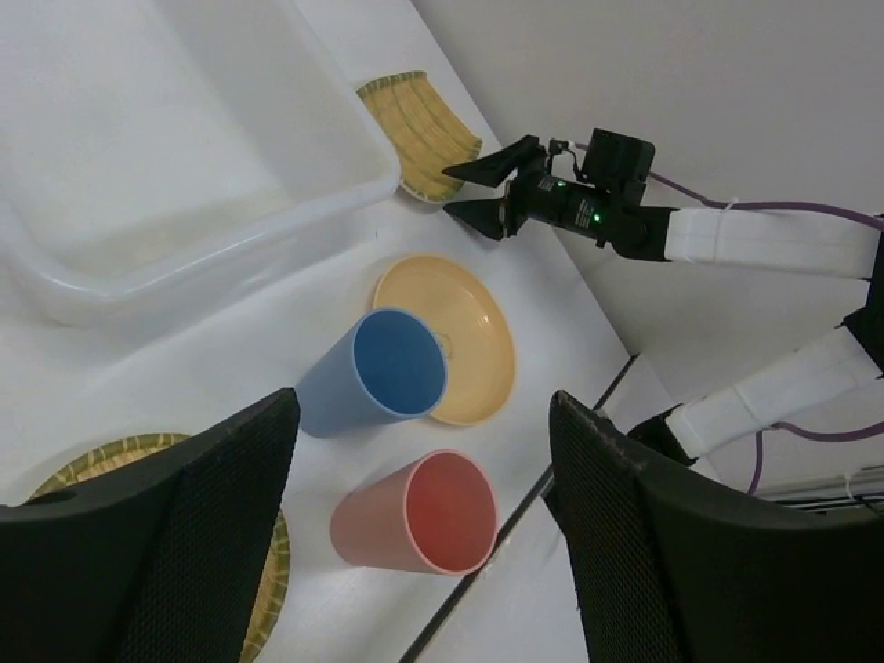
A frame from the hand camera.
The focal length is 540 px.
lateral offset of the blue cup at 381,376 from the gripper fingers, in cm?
left: 4.7
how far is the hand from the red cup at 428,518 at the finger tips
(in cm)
32.9
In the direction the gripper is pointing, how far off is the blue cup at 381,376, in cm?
18.5
